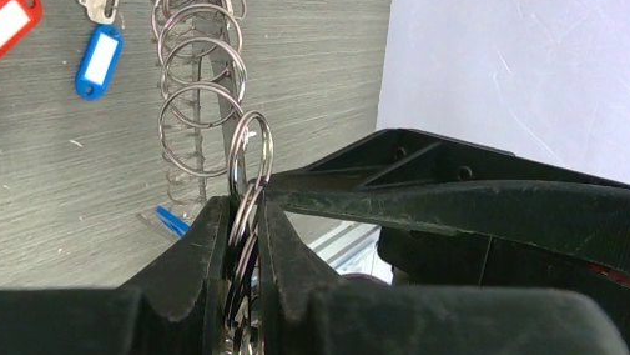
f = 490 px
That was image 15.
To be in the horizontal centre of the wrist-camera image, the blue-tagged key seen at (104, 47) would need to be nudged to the right.
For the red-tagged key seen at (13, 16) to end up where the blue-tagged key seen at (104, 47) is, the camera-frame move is 0.035 m right, 0.007 m down and 0.047 m forward.
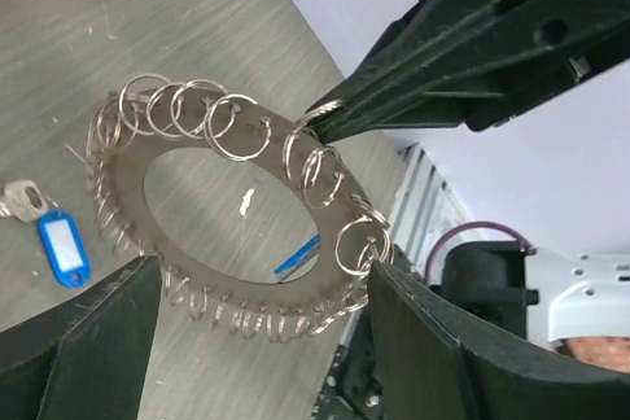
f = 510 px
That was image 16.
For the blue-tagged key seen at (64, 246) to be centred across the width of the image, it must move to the right.
